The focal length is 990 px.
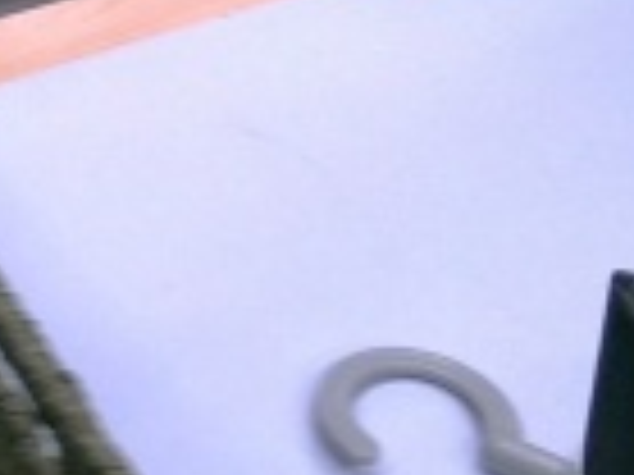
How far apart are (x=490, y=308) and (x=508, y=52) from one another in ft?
0.62

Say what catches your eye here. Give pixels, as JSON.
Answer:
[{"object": "hanger hook", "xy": [417, 363]}]

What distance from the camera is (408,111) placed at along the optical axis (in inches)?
18.86

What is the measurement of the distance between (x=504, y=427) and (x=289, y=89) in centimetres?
21.1

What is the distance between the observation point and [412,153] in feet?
1.49

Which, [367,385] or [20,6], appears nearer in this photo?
[367,385]

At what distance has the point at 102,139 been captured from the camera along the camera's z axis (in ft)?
1.43

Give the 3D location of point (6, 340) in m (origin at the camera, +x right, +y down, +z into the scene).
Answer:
(-0.060, 0.020, 0.184)

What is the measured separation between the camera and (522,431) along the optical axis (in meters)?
0.34

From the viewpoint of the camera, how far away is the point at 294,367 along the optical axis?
34.8cm

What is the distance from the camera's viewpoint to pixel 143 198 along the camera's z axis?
16.08 inches

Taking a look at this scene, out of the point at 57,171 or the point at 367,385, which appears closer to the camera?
the point at 367,385

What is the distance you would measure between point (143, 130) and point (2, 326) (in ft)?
0.88

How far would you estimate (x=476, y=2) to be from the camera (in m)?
0.57

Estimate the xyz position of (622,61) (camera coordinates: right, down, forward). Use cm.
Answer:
(14.5, -8.6, 53.1)

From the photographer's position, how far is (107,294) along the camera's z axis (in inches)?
14.27

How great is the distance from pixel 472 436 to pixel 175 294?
0.376 feet

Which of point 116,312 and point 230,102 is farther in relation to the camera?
point 230,102
